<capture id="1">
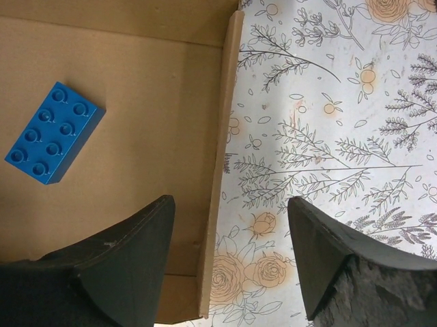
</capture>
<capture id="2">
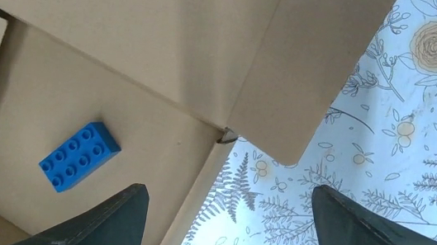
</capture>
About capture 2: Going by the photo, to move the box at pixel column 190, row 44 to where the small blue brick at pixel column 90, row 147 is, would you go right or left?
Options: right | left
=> left
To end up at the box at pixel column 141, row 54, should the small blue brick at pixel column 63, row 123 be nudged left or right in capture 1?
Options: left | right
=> right
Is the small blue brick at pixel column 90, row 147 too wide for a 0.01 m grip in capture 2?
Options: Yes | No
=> Yes
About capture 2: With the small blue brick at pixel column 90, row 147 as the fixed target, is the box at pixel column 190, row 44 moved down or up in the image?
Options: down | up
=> down
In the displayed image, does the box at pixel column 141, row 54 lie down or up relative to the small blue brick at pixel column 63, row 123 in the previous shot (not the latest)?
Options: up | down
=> up
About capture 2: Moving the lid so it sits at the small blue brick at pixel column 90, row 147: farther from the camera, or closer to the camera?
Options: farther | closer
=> farther
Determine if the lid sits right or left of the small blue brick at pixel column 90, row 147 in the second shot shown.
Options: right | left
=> right
